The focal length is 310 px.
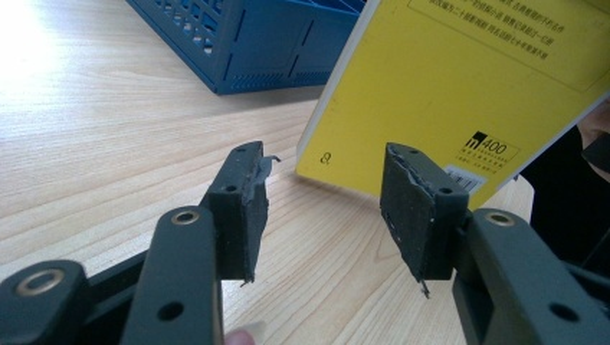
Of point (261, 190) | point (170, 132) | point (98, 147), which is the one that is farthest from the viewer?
point (170, 132)

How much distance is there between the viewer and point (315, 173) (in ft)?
0.740

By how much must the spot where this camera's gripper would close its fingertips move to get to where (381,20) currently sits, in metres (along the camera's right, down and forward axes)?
(0.036, -0.075, 0.056)

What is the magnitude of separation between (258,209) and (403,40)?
0.427 ft

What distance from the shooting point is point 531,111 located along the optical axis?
186mm

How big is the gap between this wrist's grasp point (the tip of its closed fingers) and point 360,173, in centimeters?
11.9

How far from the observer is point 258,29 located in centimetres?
25.3

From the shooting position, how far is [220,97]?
0.902 feet

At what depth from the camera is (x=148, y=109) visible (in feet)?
0.736

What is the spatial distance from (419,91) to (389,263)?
0.114 metres

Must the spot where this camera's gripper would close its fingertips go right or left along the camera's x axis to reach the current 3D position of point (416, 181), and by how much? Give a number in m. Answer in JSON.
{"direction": "right", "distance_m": 0.027}

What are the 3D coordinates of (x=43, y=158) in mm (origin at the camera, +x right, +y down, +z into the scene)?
(-138, -7, 164)

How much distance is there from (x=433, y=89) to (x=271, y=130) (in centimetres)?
13.7

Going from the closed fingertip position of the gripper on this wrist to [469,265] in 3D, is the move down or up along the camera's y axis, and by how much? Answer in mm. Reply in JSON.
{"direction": "down", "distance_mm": 27}

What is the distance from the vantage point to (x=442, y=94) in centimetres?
18.4

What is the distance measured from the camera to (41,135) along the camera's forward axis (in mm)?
173

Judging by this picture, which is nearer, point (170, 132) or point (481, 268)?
point (481, 268)

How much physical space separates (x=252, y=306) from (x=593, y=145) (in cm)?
24.4

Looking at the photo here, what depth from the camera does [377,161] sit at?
0.214 metres

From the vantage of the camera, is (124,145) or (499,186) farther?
(499,186)

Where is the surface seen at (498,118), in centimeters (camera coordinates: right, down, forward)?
(11.9, -3.3, 19.0)

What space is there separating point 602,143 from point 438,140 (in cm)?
11.2

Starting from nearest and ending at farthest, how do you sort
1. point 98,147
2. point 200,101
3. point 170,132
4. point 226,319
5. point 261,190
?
point 261,190 < point 226,319 < point 98,147 < point 170,132 < point 200,101

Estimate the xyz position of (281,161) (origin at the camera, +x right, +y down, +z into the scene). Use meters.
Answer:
(-0.019, -0.009, 0.244)

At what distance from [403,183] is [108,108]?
0.672ft

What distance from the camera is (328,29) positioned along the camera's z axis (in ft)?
1.031
